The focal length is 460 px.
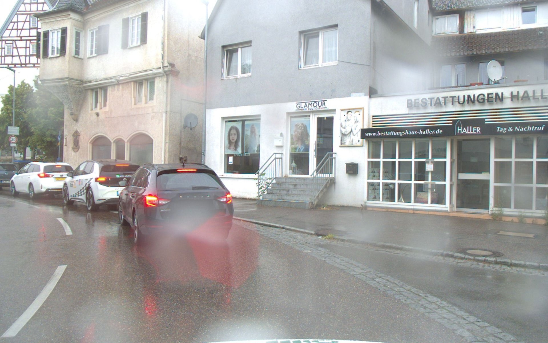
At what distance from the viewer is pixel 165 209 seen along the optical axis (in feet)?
26.0

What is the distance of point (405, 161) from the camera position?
1524cm

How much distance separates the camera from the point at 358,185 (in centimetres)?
1592

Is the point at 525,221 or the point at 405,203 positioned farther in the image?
the point at 405,203

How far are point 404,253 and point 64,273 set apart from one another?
569 cm

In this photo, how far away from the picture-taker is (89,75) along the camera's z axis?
2546cm

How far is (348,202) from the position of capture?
1610 centimetres

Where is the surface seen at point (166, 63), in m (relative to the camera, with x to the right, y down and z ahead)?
(-5.24, -4.68, 21.54)

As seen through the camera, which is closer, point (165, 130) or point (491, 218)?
point (491, 218)

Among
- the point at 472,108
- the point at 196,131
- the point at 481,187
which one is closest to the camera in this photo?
the point at 472,108

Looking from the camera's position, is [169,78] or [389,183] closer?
[389,183]

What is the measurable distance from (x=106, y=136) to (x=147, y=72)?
478cm

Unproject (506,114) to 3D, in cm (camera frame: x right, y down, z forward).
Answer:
(694, -157, 1401)

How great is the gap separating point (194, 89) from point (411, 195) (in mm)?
12689

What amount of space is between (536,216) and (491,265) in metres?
6.01

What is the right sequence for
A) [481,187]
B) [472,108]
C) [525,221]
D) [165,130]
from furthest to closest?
[165,130]
[481,187]
[472,108]
[525,221]

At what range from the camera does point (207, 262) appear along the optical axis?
765 centimetres

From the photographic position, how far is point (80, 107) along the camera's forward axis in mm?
26533

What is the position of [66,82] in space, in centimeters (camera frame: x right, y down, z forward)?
(-1161, -448, 2523)

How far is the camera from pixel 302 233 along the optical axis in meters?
10.3

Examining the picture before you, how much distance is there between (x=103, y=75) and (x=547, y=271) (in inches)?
903

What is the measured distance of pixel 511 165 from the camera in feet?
44.3

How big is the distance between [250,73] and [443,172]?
8.77 m
